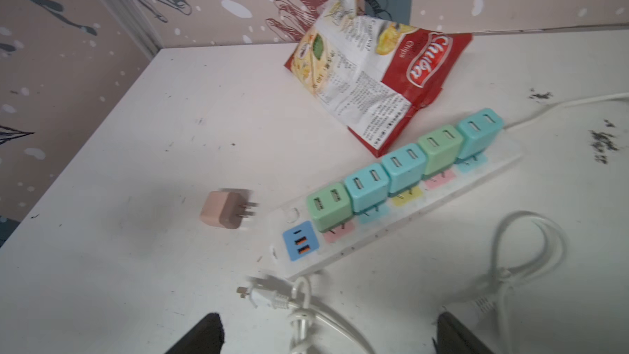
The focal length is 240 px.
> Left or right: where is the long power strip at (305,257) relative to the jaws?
left
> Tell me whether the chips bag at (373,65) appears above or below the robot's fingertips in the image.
above
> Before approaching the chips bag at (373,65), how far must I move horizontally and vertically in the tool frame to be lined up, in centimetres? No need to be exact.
7 cm to the right, then 8 cm up
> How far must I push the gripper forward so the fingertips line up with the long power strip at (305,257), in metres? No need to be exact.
0.13 m
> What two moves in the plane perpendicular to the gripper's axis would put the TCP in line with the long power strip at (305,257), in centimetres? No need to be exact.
2 cm to the left, then 8 cm down
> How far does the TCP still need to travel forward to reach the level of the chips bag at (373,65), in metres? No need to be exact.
0.31 m
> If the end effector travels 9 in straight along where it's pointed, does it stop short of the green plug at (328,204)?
no
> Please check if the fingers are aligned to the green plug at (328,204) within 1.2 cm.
no
